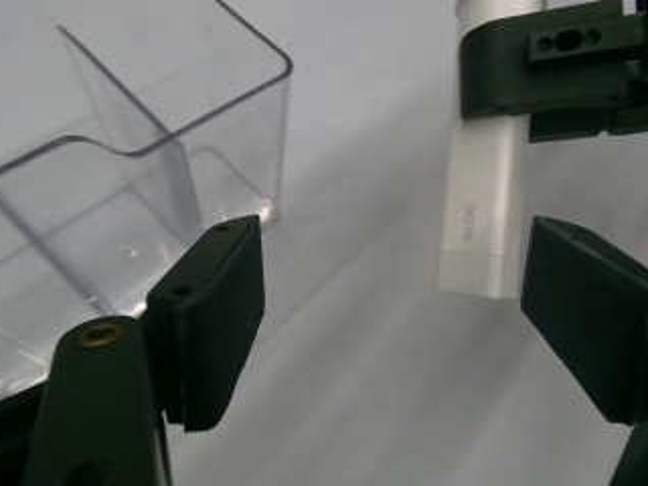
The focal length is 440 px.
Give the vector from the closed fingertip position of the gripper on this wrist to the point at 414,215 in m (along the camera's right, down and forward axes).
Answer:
(0.026, -0.021, 0.115)

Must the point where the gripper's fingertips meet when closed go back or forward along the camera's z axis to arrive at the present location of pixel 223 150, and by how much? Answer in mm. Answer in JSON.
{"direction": "forward", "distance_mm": 25}

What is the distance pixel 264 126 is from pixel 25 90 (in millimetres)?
156

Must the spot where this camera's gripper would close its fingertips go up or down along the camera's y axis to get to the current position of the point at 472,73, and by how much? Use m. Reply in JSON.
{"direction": "up", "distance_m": 0.051}

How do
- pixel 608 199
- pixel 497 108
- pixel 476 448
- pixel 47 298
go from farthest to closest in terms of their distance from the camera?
1. pixel 608 199
2. pixel 476 448
3. pixel 47 298
4. pixel 497 108

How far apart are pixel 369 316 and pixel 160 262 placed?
90 millimetres

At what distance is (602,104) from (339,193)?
0.137 metres

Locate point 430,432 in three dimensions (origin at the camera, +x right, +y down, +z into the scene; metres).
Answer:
(0.044, 0.077, 0.176)

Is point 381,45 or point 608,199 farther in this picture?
point 381,45

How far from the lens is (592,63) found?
0.324ft

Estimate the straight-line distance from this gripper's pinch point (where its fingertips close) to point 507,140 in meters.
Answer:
0.044

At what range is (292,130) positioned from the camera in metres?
0.241

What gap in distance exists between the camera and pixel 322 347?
0.187 metres

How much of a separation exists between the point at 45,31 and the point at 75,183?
0.197m

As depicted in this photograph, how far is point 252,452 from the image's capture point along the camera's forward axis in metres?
0.165

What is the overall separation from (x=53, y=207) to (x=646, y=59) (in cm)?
13.6

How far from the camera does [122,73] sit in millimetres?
241

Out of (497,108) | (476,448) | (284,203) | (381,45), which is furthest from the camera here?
(381,45)

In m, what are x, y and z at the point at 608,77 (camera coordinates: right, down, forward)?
(0.068, -0.039, 0.097)

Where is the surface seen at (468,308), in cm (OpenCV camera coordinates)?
(6.9, 3.1, 20.4)

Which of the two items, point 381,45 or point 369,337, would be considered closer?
point 369,337

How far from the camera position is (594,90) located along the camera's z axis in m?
0.099

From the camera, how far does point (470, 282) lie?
0.386 feet

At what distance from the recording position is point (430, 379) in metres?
0.186

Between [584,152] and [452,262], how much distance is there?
8.01 inches

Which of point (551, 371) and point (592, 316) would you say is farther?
point (551, 371)

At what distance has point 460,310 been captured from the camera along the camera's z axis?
0.666 ft
